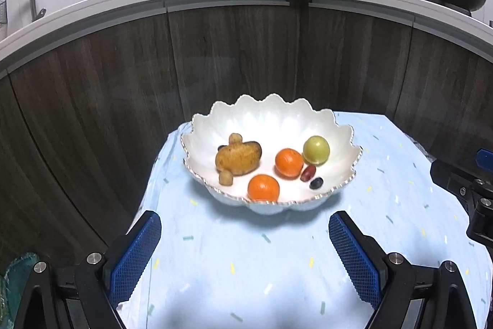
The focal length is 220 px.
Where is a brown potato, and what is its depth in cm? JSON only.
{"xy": [240, 158], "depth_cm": 33.3}
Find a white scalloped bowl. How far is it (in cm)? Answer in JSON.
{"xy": [278, 123], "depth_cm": 44.4}
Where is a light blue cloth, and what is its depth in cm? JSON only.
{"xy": [260, 295], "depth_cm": 20.8}
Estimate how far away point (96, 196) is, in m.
0.510
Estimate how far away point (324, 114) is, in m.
0.401
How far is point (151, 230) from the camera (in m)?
0.097
